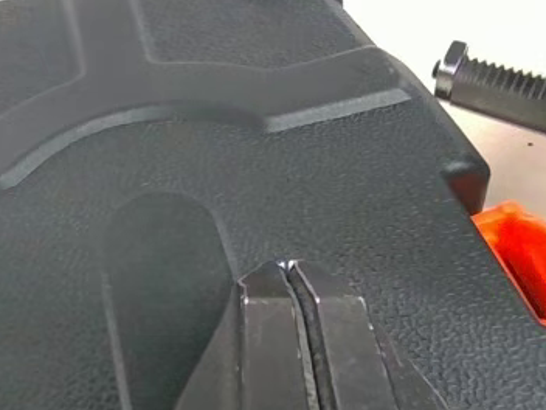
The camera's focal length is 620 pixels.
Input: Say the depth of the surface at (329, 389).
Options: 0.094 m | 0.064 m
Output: 0.064 m
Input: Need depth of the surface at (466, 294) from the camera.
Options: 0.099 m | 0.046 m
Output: 0.099 m
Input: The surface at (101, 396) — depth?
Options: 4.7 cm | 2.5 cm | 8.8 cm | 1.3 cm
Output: 8.8 cm
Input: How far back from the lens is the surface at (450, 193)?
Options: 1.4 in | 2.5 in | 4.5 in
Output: 4.5 in
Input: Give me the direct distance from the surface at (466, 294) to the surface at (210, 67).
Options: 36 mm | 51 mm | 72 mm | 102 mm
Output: 72 mm
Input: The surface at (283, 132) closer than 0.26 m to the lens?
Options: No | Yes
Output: Yes
